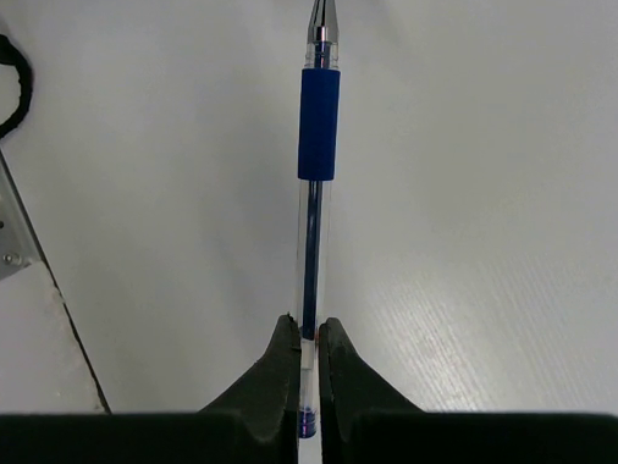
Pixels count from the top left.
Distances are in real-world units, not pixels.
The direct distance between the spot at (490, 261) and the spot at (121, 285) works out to 28.6 centimetres.
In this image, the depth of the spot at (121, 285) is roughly 38.3 centimetres.
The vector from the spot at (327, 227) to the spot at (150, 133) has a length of 16.2 centimetres.
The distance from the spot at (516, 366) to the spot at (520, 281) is 6.3 centimetres.
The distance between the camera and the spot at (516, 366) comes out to 34.3 centimetres.
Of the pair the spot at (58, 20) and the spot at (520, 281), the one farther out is the spot at (58, 20).
